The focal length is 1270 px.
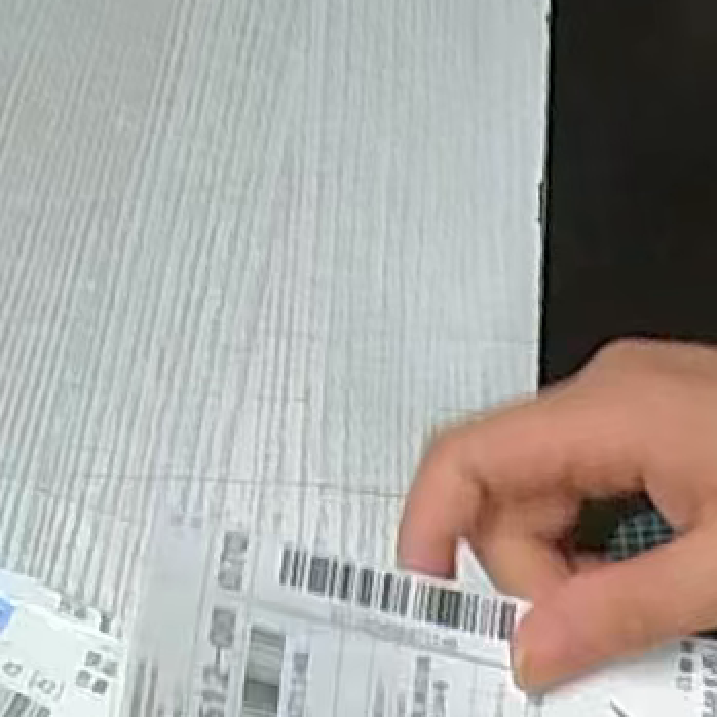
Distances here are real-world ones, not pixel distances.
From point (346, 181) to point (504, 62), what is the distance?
0.254 feet

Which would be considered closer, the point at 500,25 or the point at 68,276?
the point at 68,276

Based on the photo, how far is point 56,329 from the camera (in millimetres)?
388

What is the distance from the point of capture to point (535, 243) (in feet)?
1.342

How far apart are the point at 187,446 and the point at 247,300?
2.08 inches

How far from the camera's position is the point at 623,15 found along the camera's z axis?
1.354 metres

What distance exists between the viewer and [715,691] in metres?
0.280

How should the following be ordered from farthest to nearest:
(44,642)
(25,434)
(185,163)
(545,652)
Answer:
(185,163), (25,434), (44,642), (545,652)

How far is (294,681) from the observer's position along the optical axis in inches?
10.07

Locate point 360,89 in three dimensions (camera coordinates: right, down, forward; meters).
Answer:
(0.000, -0.094, 0.443)

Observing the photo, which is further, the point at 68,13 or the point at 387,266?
the point at 68,13

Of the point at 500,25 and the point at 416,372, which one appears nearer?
the point at 416,372

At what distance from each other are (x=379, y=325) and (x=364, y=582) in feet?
0.442

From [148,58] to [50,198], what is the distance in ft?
0.222

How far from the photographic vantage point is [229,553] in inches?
10.40

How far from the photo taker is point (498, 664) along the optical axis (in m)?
0.274

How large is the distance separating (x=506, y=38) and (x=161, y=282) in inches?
6.16

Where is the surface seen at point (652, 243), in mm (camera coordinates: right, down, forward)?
(269, -107, 1209)

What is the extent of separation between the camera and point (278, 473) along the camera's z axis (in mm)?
366

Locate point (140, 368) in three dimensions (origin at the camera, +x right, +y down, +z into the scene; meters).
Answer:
(-0.067, 0.003, 0.383)

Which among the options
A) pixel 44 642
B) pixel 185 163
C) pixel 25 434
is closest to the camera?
pixel 44 642

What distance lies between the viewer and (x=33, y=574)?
348mm

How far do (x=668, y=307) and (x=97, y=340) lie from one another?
0.916m
